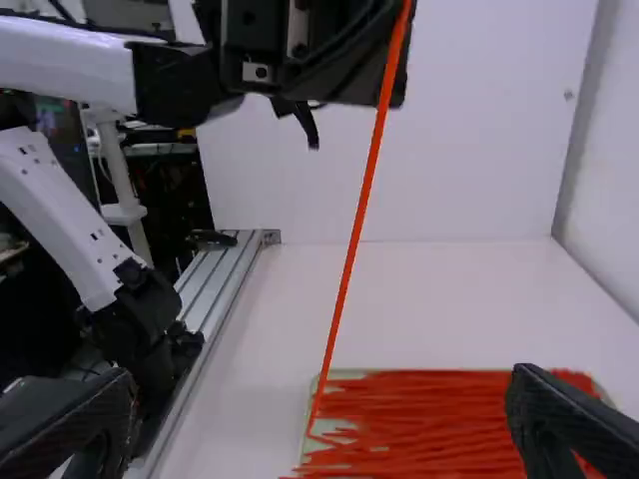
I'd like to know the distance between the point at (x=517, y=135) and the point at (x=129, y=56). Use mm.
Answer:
About 720mm, straight-line.
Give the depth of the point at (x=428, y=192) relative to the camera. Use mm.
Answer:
829mm or so.
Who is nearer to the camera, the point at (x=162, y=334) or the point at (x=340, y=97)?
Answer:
Pretty sure it's the point at (x=340, y=97).
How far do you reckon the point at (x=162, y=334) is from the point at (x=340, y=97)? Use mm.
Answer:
Roughly 362mm.
